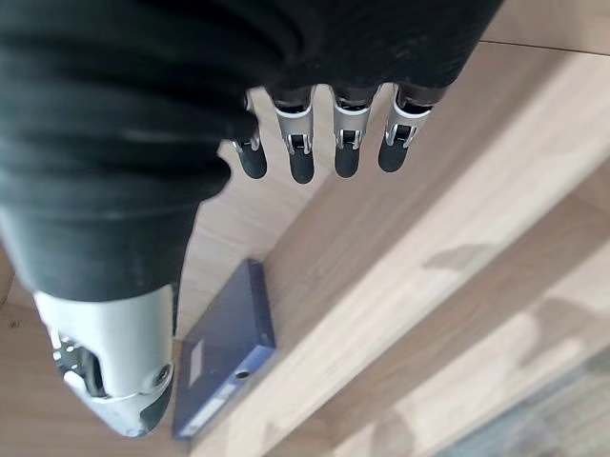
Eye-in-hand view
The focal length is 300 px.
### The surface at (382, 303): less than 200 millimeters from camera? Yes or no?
No.

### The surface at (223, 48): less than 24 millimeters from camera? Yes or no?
No.

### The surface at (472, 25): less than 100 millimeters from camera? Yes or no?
Yes.

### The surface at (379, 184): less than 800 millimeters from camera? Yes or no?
Yes.

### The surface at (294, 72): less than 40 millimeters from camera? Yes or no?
No.

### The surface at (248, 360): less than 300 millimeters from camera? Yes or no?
No.

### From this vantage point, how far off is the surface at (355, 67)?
Roughly 68 millimeters.

